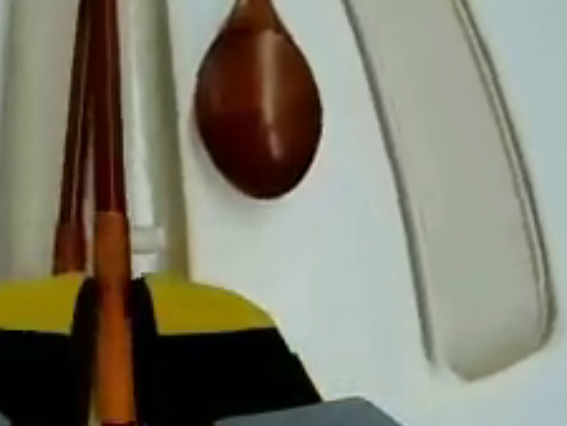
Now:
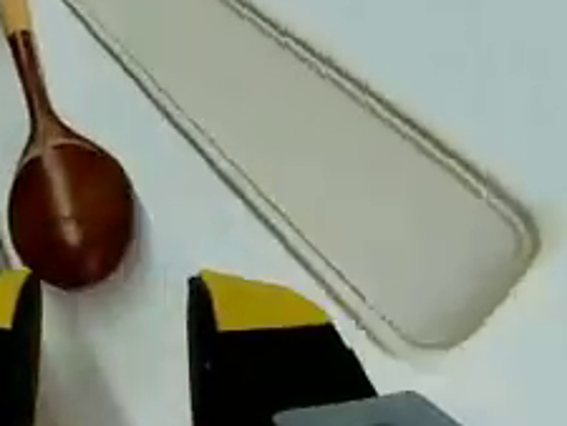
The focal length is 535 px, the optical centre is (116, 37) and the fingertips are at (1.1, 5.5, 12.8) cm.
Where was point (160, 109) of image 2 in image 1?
[357, 43]
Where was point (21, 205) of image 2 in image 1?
[218, 74]
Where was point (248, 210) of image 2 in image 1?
[395, 188]
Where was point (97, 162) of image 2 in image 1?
[299, 71]
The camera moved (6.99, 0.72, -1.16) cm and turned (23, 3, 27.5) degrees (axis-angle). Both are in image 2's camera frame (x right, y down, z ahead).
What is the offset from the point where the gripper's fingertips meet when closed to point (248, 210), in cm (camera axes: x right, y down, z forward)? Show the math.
Match in image 1: (395, 188)
Lens distortion: too large to triangulate
Depth by eye: about 14.6 cm
Right of the camera: about 3.8 cm
Down from the camera: about 5.0 cm
Offset = (right, down, depth) - fingertips = (3.8, 5.0, 14.6) - (1.1, 5.5, 12.8) = (2.7, -0.5, 1.8) cm
Between the fingers? no
